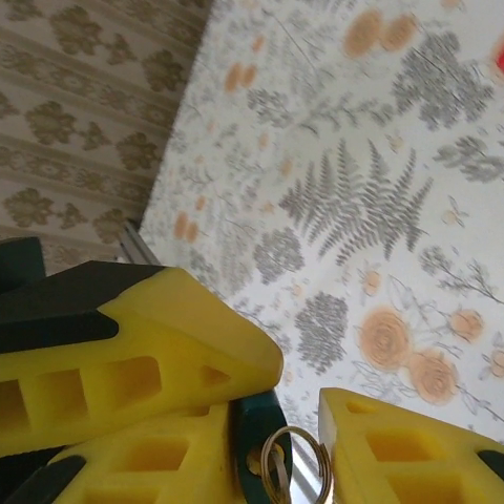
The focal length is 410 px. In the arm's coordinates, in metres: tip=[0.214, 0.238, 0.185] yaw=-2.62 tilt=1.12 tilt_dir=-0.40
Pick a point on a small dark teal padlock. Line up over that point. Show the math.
Small dark teal padlock: at (259, 417)
Where the gripper would land: (278, 407)
Error right in the image ≈ 0.008 m (measured parallel to the ground, though from here the point appears left of the landing spot)
Error up in the image ≈ -0.002 m
Image right, in the arm's axes = (cos(yaw), sin(yaw)) = (cos(-2.62), sin(-2.62)) = (-0.867, -0.498)
Image up, in the arm's axes = (-sin(yaw), cos(yaw)) = (0.498, -0.867)
Move = error right × image right + error up × image up = 0.008 × (-0.867, -0.498) + (-0.002) × (0.498, -0.867) = (-0.008, -0.002) m
Target = tip + move = (0.214, 0.238) + (-0.008, -0.002) = (0.206, 0.236) m
Distance to move = √((-0.008)² + (-0.002)²) = 0.008 m
Lined up before moving (within 0.02 m)? 0.008 < 0.02, so yes
